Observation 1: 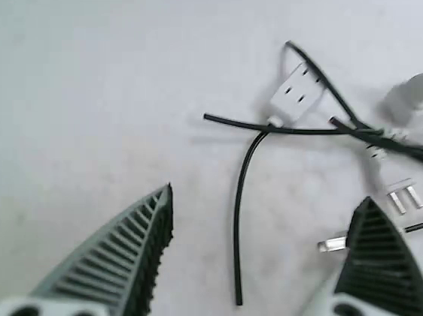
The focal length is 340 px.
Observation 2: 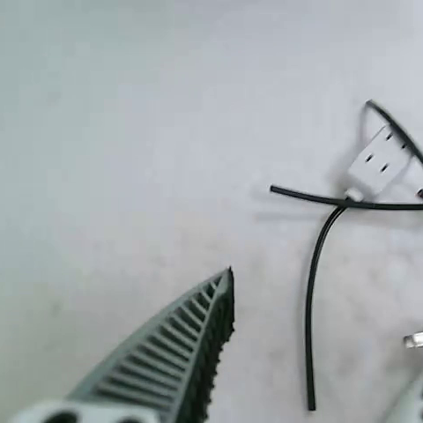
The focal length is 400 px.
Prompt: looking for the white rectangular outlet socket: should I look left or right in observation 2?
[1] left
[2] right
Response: 2

